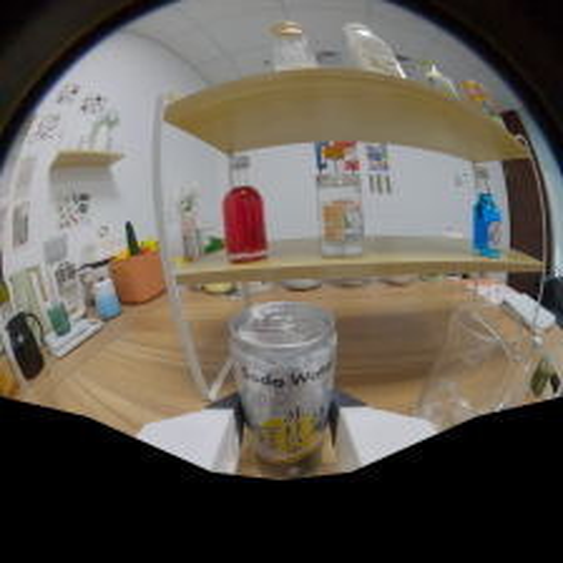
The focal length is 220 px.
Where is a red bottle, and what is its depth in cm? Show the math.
Location: (242, 207)
Edges: (224, 209), (262, 209)
Span in the image = 262 − 224 = 38 px
Real span ≈ 3.3 cm
Distance from the camera = focal length × real span ÷ span in the image = 220 × 3.3 ÷ 38 = 19.1 cm
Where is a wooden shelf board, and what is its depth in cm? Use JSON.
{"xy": [282, 262], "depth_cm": 17.6}
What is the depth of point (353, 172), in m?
1.710
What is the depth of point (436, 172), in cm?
154.0
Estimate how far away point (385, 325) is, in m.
0.362
